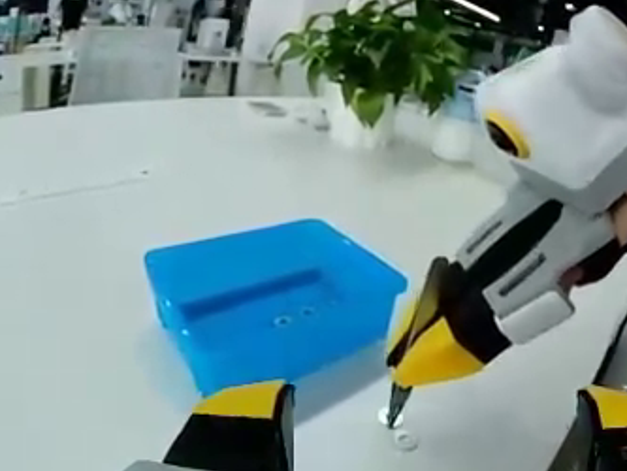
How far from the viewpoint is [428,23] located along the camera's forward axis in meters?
0.678

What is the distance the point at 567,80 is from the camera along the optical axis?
122mm

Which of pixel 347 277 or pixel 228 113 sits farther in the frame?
pixel 228 113

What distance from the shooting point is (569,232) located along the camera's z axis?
144mm

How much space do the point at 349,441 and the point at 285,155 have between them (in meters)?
0.571

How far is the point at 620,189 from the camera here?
124mm

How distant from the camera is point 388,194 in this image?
0.604 meters

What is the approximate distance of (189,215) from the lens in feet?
1.526

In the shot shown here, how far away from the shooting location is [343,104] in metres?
0.808

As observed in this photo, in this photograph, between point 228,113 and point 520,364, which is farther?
point 228,113

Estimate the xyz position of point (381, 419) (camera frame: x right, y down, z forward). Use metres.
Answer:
(0.037, 0.120, 0.238)

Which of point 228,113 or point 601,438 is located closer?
point 601,438

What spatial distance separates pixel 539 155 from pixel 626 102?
0.144 ft

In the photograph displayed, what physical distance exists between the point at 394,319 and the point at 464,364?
0.530ft

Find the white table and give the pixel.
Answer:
(6,330)

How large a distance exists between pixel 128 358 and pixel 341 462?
163mm

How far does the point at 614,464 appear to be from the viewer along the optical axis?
5.5cm

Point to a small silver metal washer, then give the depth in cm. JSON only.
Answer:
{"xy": [403, 438], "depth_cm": 22.4}

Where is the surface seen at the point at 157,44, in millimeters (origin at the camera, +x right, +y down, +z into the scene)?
(-722, -757, 1466)
